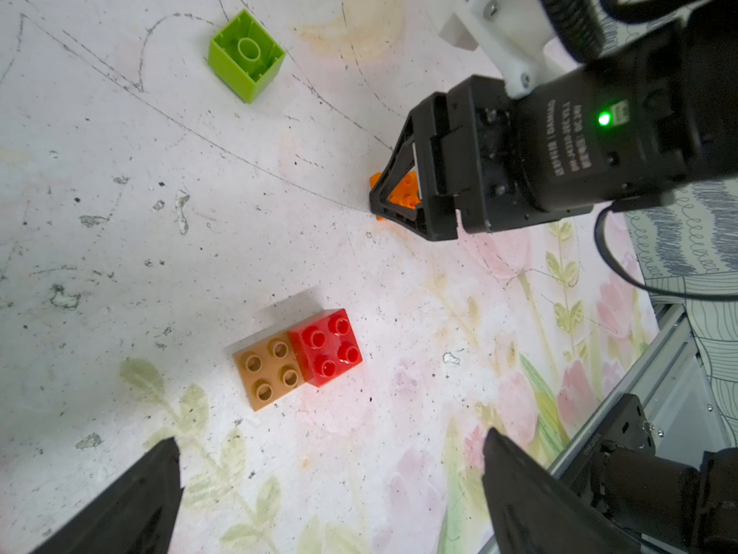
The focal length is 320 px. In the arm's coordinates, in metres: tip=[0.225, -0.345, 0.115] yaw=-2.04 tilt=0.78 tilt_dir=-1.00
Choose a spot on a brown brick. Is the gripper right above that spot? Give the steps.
Brown brick: pixel (270, 377)
Going straight down, the gripper lands at: (259, 403)
Error right in the image ≈ 0.006 m
Error up in the image ≈ 0.013 m
Image right, in the arm's axes = (cos(yaw), sin(yaw)) = (cos(-2.04), sin(-2.04)) = (-0.452, -0.892)
Image up, in the arm's axes = (-sin(yaw), cos(yaw)) = (0.892, -0.452)
Move = error right × image right + error up × image up = 0.006 × (-0.452, -0.892) + 0.013 × (0.892, -0.452) = (0.009, -0.011) m
Goal = tip + move = (0.225, -0.345) + (0.009, -0.011) = (0.234, -0.356) m
Distance to move = √(0.009² + (-0.011)²) = 0.014 m
Lined up (within 0.02 m)? 0.014 < 0.02, so yes
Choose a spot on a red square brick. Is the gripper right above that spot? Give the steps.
Red square brick: pixel (326, 345)
Going straight down, the gripper lands at: (259, 403)
Error right in the image ≈ 0.032 m
Error up in the image ≈ 0.030 m
Image right, in the arm's axes = (cos(yaw), sin(yaw)) = (cos(-2.04), sin(-2.04)) = (-0.452, -0.892)
Image up, in the arm's axes = (-sin(yaw), cos(yaw)) = (0.892, -0.452)
Move = error right × image right + error up × image up = 0.032 × (-0.452, -0.892) + 0.030 × (0.892, -0.452) = (0.012, -0.042) m
Goal = tip + move = (0.225, -0.345) + (0.012, -0.042) = (0.237, -0.387) m
Distance to move = √(0.012² + (-0.042)²) = 0.044 m
Lined up (within 0.02 m)? 0.044 ≥ 0.02, so no
